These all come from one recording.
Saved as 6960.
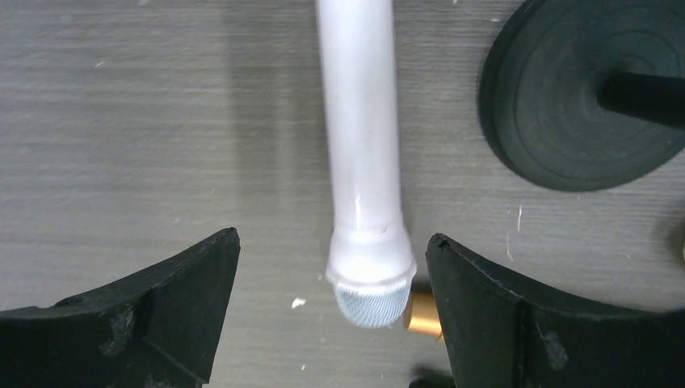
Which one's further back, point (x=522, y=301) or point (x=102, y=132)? point (x=102, y=132)
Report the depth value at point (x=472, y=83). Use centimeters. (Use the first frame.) 18.0 cm
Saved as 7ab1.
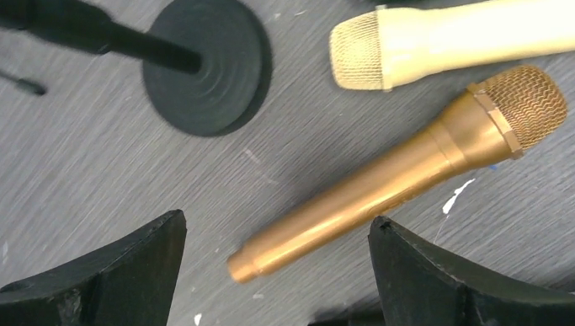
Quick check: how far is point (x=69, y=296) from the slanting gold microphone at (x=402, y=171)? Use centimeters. 18.8 cm
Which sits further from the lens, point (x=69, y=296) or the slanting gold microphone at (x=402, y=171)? the slanting gold microphone at (x=402, y=171)
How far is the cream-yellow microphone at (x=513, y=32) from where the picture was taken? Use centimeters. 19.7 cm
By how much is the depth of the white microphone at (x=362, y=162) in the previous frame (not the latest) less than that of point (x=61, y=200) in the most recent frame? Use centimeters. 18.4 cm
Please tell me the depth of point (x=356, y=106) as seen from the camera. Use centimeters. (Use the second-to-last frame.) 15.8 cm
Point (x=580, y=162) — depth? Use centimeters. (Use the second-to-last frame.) 17.7 cm
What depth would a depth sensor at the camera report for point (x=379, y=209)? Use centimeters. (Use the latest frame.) 23.0 cm
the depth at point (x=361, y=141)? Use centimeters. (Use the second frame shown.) 25.8 cm
